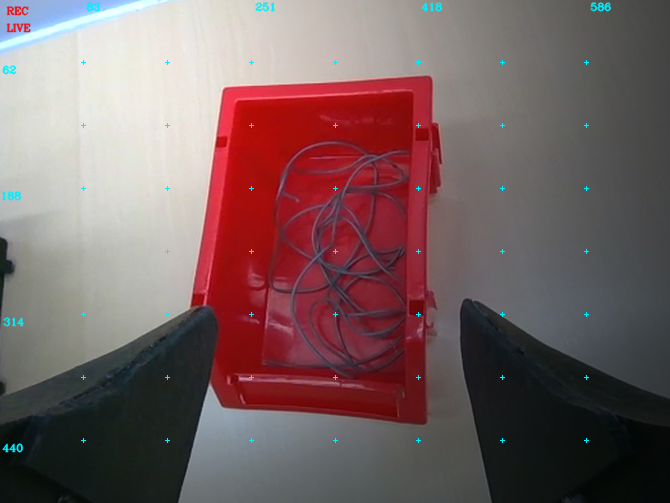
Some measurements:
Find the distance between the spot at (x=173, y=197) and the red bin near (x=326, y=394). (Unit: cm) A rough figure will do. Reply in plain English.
My estimate is 19 centimetres.
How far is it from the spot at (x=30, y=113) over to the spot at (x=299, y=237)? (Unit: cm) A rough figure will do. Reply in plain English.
27 centimetres or so.
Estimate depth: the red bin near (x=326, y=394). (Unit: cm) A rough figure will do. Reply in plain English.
Close to 27 centimetres.
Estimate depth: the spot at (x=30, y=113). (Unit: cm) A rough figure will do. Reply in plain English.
The camera is 42 centimetres from the spot at (x=30, y=113).
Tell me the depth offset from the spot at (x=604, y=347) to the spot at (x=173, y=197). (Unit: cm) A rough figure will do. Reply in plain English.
Roughly 9 centimetres farther from the camera.
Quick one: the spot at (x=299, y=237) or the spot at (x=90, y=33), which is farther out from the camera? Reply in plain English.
I think the spot at (x=90, y=33).
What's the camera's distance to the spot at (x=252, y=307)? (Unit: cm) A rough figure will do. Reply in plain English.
Estimated at 31 centimetres.
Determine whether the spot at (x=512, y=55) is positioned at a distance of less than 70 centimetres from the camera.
Yes
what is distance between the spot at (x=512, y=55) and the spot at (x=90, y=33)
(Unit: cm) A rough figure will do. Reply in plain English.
Estimated: 34 centimetres.
